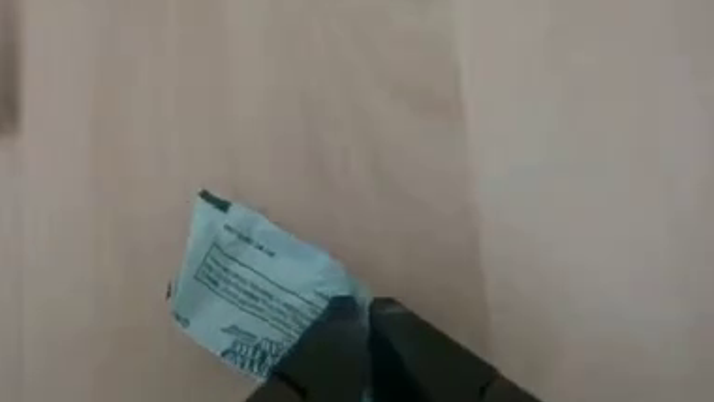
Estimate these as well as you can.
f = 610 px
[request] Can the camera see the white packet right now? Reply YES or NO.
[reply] YES
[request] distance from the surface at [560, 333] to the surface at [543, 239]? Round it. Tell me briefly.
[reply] Straight line: 2cm.
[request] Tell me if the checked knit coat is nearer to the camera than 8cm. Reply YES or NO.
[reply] I don't see any checked knit coat in this image.
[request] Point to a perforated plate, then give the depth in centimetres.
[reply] I don't see a perforated plate.
